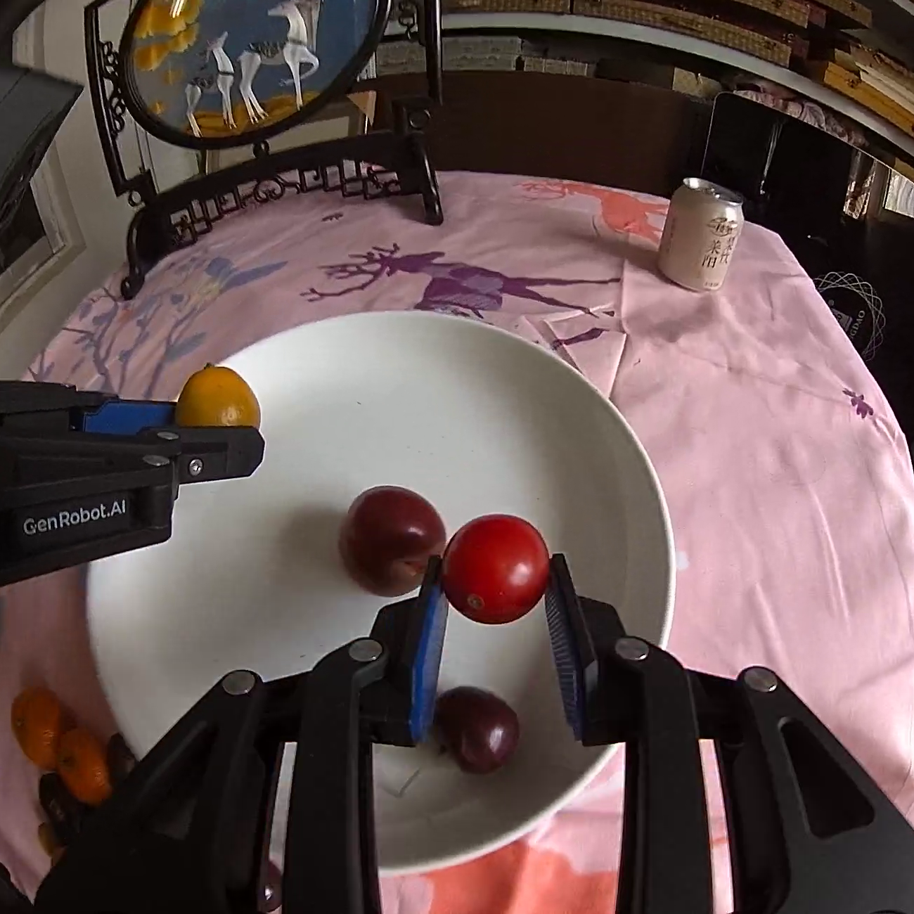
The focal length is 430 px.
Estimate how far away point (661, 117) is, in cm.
69.6
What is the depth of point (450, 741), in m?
0.110
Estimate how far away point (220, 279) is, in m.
0.320
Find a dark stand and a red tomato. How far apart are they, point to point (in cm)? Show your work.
Dark stand: pixel (283, 174), depth ≈ 36.2 cm
Red tomato: pixel (496, 568), depth ≈ 10.4 cm
Gap in the image plane ≈ 42.2 cm
Depth gap = 36.2 - 10.4 = 25.8 cm
Distance = √(gap in the image plane² + depth gap²) = √(42.2² + 25.8²) = 49.5 cm
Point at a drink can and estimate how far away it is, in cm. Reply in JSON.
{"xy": [703, 235], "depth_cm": 28.2}
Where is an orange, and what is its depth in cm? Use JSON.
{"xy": [219, 398], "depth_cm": 13.1}
